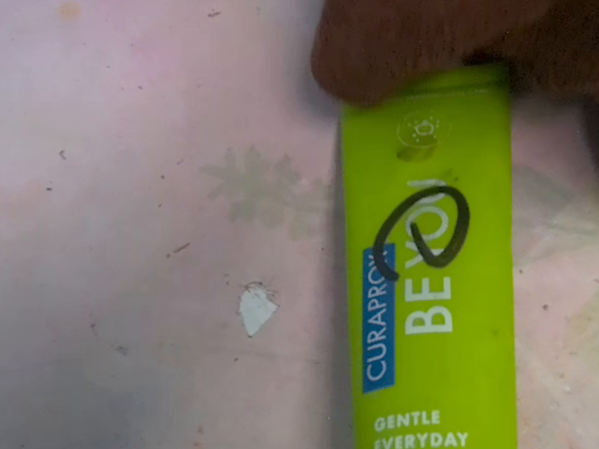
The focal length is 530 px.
Prompt: What's the depth to the spot at 493,309 in cm? Number only.
Response: 9.3

Prompt: depth of the spot at 395,99
Give it in cm. Number only.
Response: 11.9

Prompt: Tell me how far it is between the spot at 248,295 and the spot at 531,158. Give it in cm. Number only.
Response: 8.1

Prompt: Estimate the distance from the camera to the spot at 575,236. Give it in cm. Number only.
Response: 12.3

Prompt: Determine whether the spot at 340,248 is located at a distance greater than 20 cm from the camera. (yes/no)
Response: no

Prompt: Estimate how far from the lens the spot at 183,324 is. Give it in cm. Number only.
Response: 14.2

Prompt: I'm checking: the spot at 248,295 further than 27 cm from the camera? (yes/no)
Response: no

Prompt: Distance of the spot at 531,158 from camera < 9 cm? (yes/no)
Response: no

